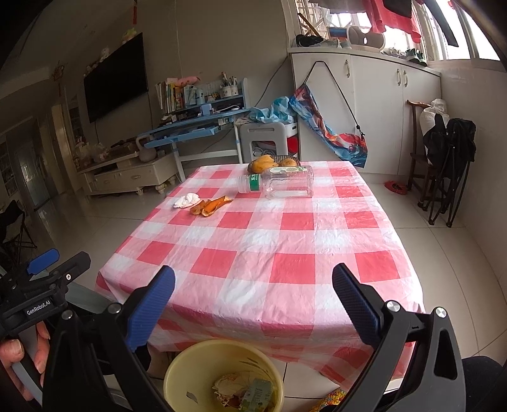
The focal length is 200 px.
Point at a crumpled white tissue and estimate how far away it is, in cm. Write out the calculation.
Pixel: (186, 200)
Edges: (174, 208), (198, 195)
Span in pixels = √((198 − 174)² + (208 − 195)²) = 27 px
Actual span ≈ 6.2 cm
Depth = focal length × actual span / span in pixels = 200 × 6.2 / 27 = 45.9 cm
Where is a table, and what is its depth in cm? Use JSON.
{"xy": [253, 240], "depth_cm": 29.9}
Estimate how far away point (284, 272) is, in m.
0.236
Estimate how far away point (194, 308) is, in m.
0.202
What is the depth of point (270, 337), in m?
0.199
